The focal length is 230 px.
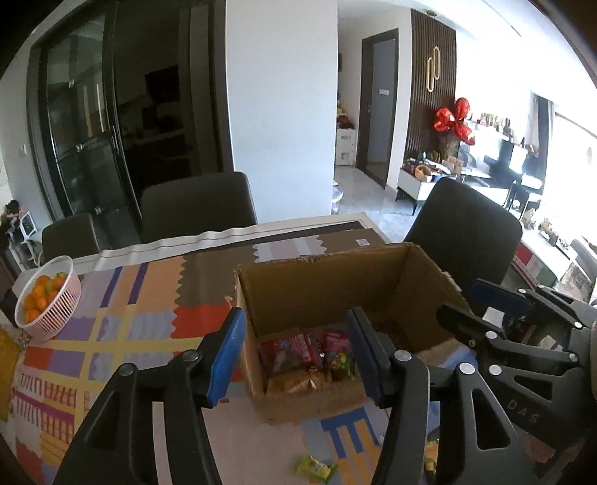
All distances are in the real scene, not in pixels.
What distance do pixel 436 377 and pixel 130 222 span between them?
1.839 meters

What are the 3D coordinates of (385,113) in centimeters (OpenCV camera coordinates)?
(128.0, -201.3, 265.6)

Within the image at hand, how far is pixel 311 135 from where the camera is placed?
1186mm

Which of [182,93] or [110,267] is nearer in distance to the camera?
[110,267]

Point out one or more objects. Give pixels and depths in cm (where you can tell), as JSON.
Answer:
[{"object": "box", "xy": [335, 287], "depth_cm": 29.7}, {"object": "green packet", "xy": [317, 468]}, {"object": "patterned tablecloth", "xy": [123, 328], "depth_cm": 33.3}]

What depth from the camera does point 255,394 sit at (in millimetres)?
141

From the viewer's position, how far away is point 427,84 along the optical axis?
155.7 centimetres

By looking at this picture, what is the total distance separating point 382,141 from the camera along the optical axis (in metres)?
2.917

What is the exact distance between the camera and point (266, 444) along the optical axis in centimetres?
21.2

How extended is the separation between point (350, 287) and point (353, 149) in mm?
3475

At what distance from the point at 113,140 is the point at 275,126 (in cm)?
103.2

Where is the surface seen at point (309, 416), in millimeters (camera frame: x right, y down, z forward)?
(17, 200, 230)

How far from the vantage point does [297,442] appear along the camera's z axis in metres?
0.216

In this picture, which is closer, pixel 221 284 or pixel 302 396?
pixel 302 396

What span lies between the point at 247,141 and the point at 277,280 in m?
1.106

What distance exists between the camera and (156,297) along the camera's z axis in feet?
1.316

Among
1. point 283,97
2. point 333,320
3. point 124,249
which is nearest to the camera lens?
point 333,320

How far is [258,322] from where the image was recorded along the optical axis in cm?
31.0
